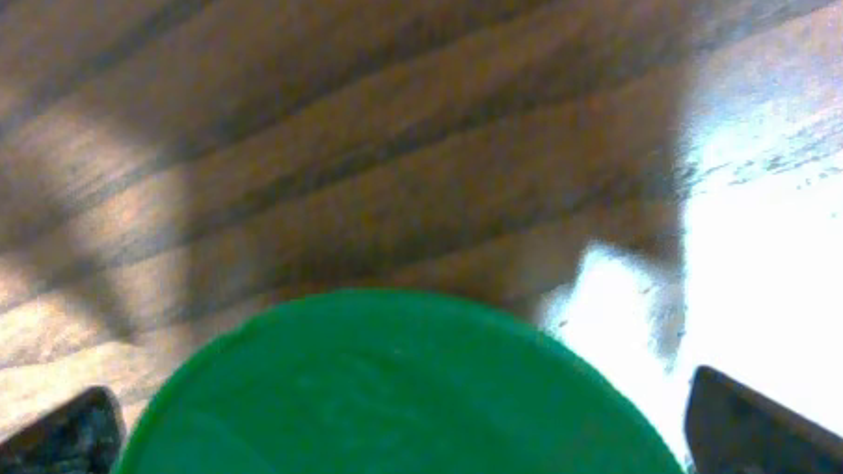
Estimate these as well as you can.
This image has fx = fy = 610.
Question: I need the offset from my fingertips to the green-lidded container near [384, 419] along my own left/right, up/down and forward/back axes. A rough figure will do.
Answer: left 0 millimetres; up 19 millimetres; back 18 millimetres

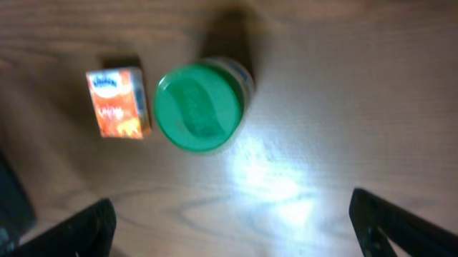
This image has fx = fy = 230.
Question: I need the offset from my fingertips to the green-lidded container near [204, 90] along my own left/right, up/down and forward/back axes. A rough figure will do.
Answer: left 16 millimetres; up 28 millimetres; forward 83 millimetres

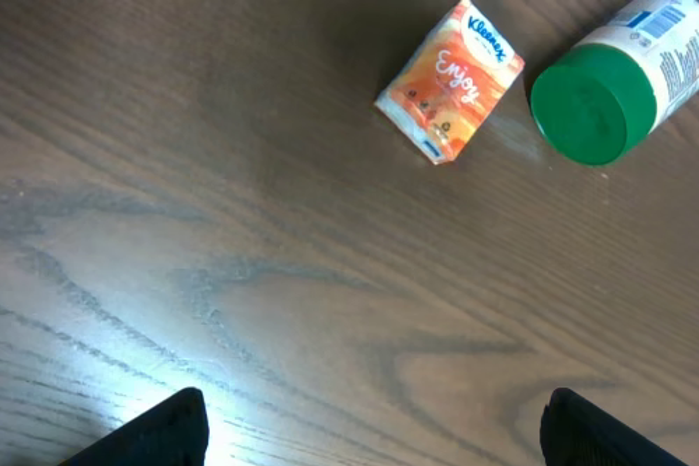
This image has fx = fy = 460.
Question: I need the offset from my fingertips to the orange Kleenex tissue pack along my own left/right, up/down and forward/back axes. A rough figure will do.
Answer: right 35 millimetres; up 40 millimetres; forward 177 millimetres

